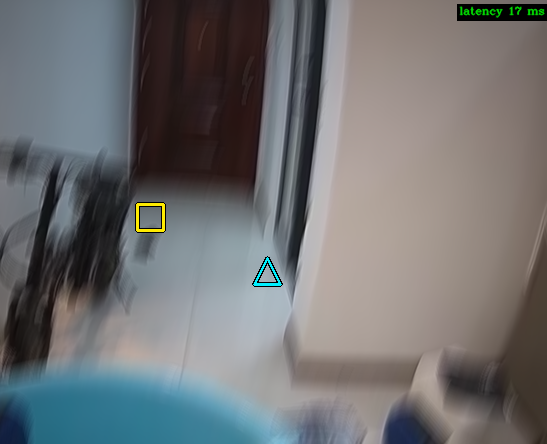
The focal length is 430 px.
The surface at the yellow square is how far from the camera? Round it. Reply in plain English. The surface at the yellow square sits about 3.2 meters away.
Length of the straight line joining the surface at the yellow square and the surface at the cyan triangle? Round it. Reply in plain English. ~1.1 meters
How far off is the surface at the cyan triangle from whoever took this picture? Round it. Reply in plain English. 2.6 meters, roughly.
